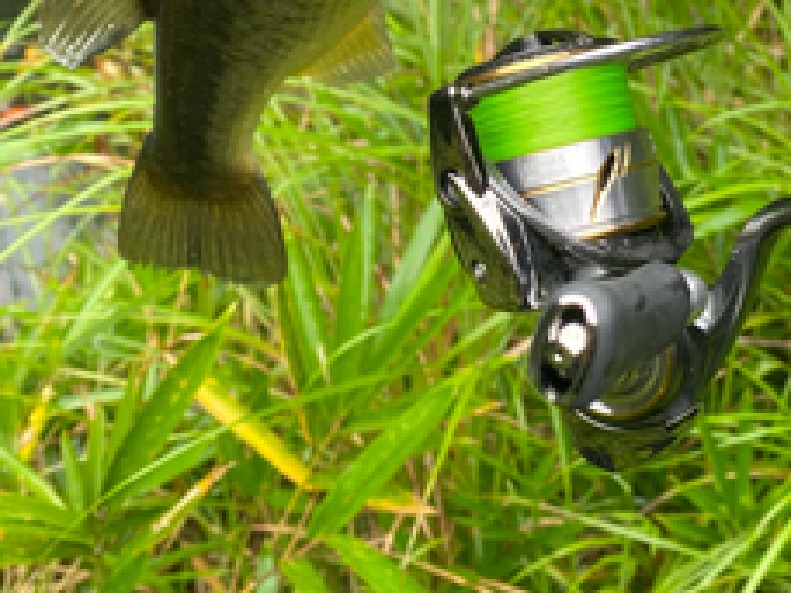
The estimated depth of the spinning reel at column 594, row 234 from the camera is 0.37 m.
